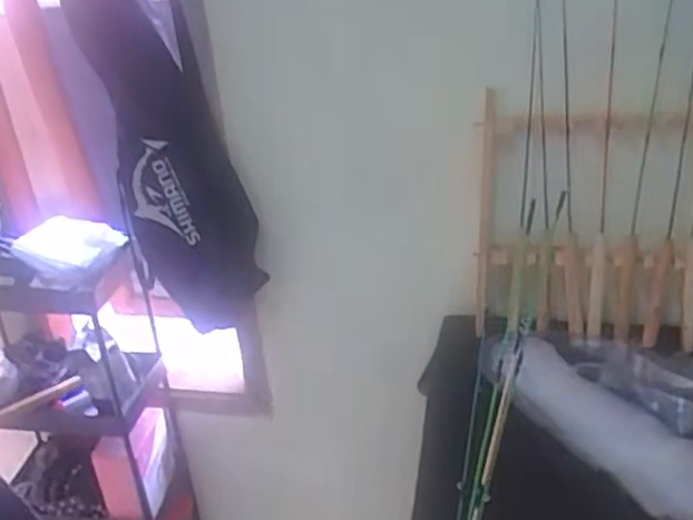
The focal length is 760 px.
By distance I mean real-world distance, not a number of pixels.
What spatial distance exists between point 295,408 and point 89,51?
0.76 metres

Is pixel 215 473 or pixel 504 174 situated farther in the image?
pixel 215 473

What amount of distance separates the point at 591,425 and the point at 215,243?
0.59 meters

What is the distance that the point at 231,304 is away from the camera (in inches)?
45.56

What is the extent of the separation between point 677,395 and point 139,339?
108.5 cm

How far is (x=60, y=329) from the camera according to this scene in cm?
142.2

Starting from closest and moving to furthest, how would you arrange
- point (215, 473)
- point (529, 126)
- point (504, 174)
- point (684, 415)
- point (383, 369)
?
point (684, 415), point (529, 126), point (504, 174), point (383, 369), point (215, 473)

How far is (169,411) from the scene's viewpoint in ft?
4.83

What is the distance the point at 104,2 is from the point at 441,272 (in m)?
0.64

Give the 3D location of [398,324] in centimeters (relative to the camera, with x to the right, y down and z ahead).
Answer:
(8.9, 11.1, 131.5)

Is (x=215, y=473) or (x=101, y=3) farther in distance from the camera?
(x=215, y=473)

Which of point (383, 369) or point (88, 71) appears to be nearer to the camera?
point (88, 71)

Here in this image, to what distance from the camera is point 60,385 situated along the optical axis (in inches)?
51.76

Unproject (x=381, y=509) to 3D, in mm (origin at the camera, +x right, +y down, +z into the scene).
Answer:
(68, 488, 1504)

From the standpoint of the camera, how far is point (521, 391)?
3.505 ft

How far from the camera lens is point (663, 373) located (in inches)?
40.30

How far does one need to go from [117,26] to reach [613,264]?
2.531 ft

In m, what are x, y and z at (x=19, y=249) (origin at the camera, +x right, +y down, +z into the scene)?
(-0.526, -0.016, 1.202)

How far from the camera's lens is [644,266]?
43.60 inches

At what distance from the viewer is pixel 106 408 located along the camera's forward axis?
4.193ft

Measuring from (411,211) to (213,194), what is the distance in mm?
299

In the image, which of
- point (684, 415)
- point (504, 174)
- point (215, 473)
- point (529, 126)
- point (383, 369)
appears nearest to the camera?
point (684, 415)

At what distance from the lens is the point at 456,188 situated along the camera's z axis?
42.22 inches
